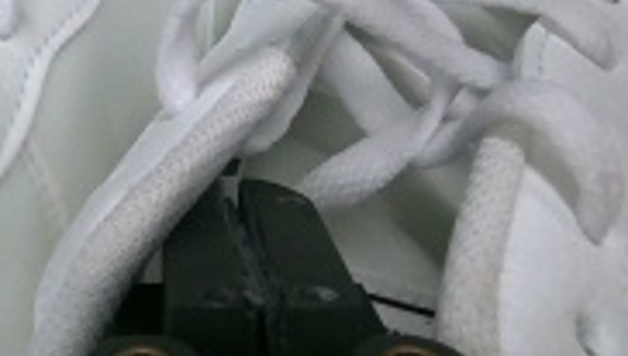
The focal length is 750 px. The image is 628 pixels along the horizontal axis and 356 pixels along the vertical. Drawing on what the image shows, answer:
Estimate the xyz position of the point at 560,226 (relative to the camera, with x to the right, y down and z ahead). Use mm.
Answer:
(28, 6, 94)

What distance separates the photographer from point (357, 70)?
0.102 meters

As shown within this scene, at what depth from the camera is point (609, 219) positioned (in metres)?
0.095

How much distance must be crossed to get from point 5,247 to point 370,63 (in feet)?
0.183

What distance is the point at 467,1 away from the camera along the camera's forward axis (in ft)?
0.362

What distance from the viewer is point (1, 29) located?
11.1 cm

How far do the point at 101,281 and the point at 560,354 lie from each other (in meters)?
0.049

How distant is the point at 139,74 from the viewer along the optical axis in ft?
0.450

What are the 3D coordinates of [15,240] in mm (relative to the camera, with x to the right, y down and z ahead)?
(-42, 9, 100)

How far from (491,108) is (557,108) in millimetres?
14

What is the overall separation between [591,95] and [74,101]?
0.249ft

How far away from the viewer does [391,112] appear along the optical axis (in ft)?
0.334

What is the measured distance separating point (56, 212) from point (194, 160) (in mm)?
32

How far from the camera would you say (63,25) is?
12.2 centimetres

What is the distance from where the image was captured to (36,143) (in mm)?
110

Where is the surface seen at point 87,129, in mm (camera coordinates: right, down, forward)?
(-38, -8, 121)

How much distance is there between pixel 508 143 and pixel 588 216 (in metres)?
0.015

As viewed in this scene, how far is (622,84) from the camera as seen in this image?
0.112 metres
